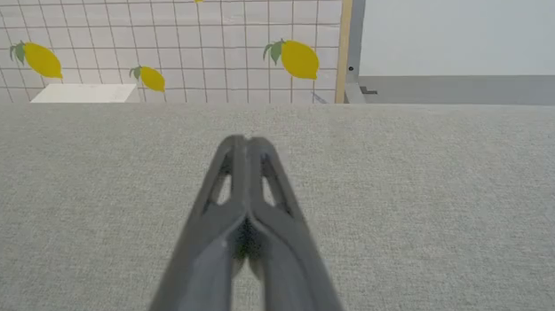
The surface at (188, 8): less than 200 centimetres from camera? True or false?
True

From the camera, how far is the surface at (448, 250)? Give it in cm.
28.9 centimetres

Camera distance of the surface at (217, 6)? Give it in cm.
87.9 centimetres

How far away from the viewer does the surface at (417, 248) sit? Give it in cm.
28.9 centimetres

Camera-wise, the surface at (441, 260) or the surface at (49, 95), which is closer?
The surface at (441, 260)

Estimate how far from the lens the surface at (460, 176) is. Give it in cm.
35.3 centimetres

